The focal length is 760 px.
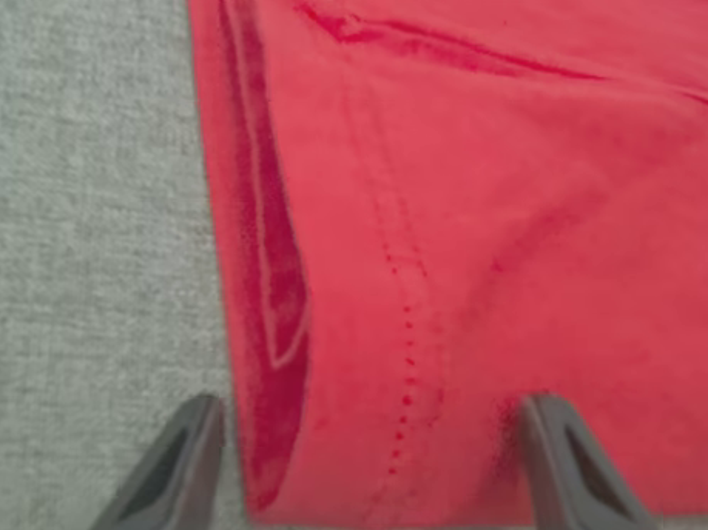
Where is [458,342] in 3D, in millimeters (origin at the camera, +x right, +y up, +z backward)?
(15, -11, -105)

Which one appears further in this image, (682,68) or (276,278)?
(682,68)

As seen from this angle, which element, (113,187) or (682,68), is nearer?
(113,187)

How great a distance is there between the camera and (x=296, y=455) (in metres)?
0.09

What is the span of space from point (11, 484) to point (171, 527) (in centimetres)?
2.1

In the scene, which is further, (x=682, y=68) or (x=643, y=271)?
(x=682, y=68)

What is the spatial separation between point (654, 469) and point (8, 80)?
11.6 centimetres

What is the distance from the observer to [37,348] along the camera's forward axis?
0.10 metres

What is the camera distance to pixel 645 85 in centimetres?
17.0

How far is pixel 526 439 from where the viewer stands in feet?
0.32

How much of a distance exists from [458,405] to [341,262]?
0.086 ft

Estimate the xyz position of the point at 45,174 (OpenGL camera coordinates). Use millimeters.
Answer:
(-44, 13, -111)

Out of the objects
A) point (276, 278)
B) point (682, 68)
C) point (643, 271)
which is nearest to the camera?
point (276, 278)

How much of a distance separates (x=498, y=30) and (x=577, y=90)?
0.087 feet

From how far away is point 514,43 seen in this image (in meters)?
0.16

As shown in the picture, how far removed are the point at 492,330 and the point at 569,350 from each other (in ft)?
0.05

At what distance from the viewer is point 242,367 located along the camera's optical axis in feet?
0.34

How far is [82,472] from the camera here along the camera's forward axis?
3.45 inches

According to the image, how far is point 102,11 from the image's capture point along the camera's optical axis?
0.14 m

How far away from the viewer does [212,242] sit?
0.11 meters

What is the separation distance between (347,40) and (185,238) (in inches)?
2.01

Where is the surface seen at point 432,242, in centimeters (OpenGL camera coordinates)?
(1.2, 0.3, -11.1)

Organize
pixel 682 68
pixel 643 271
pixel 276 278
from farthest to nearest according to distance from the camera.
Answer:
pixel 682 68 > pixel 643 271 > pixel 276 278
